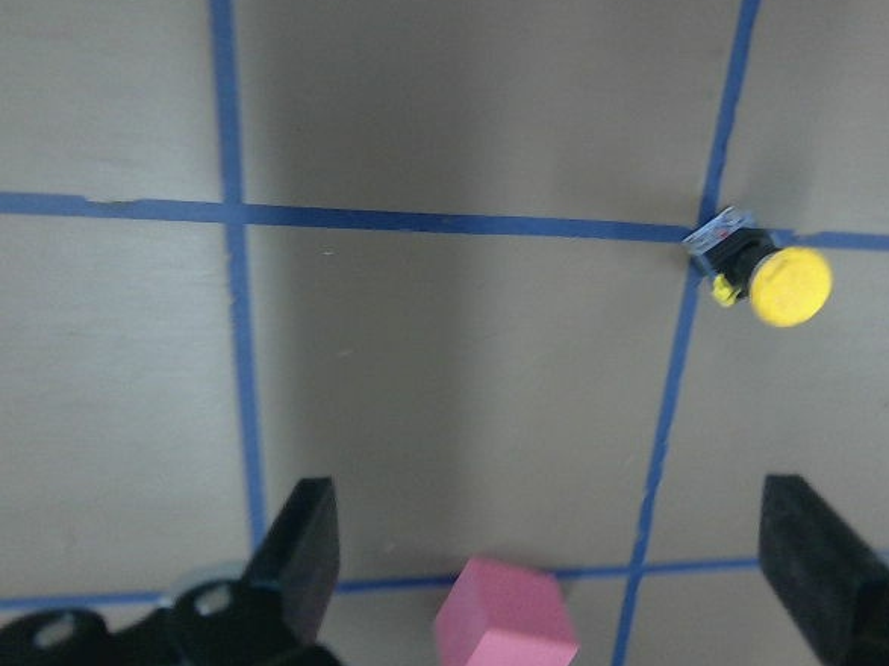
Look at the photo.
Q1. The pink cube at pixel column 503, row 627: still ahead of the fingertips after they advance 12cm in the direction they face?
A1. Yes

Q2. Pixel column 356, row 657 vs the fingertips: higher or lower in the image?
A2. Lower

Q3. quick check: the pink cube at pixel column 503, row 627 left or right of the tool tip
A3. left

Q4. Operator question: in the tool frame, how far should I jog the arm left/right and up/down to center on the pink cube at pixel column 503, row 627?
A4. 1.2cm left / 18.7cm down

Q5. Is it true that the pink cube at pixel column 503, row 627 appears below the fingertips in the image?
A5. Yes

